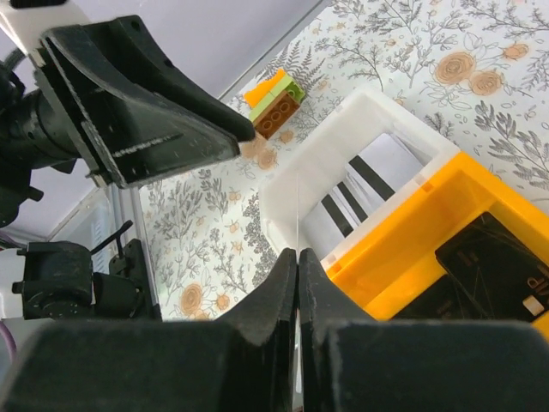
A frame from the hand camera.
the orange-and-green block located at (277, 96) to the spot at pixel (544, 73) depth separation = 6 inches.
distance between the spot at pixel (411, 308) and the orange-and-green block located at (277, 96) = 12 inches.
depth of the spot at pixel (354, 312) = 3 inches.
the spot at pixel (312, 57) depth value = 20 inches.
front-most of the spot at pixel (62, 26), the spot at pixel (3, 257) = The spot at pixel (62, 26).
